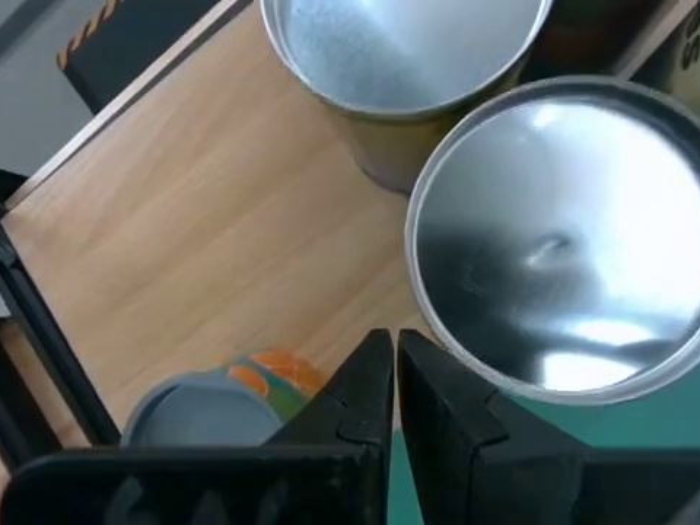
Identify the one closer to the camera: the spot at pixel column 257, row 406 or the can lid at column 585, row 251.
can lid at column 585, row 251
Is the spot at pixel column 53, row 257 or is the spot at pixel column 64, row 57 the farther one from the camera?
spot at pixel column 64, row 57
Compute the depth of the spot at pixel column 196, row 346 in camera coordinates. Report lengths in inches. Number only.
8.8
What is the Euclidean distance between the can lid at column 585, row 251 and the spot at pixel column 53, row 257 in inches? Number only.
9.5
